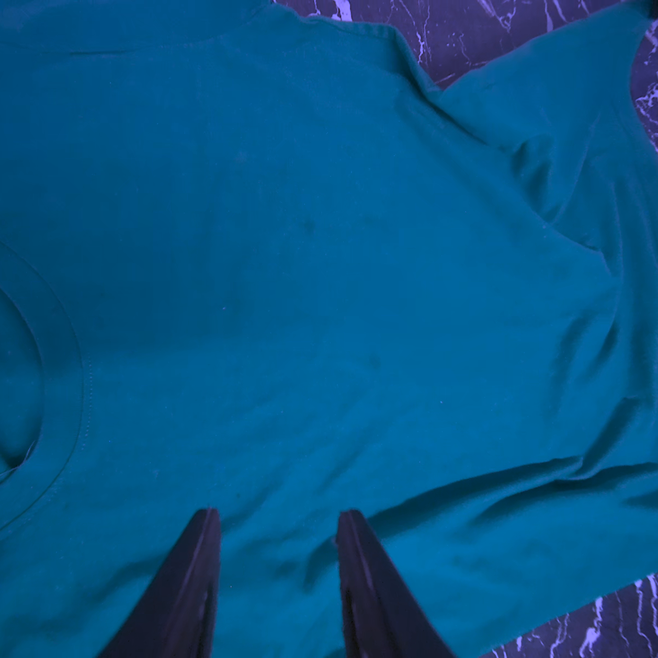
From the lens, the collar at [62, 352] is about 20.2 centimeters away.
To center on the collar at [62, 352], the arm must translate left.
